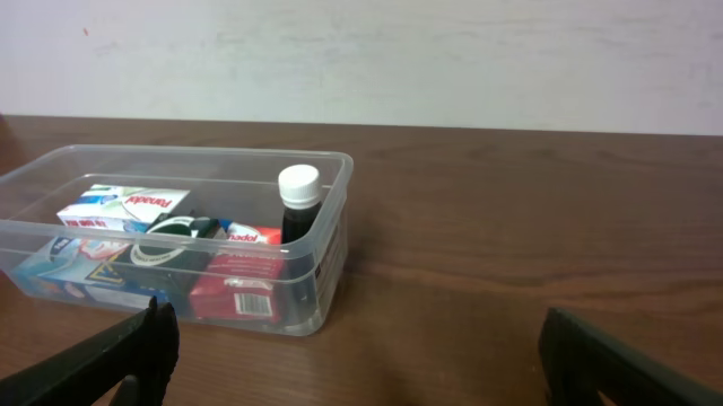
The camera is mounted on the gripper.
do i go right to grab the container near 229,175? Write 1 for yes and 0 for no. 0
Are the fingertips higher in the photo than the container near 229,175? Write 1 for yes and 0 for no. 0
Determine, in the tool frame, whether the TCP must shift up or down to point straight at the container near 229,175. down
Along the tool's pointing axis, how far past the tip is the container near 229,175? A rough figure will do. 26 centimeters
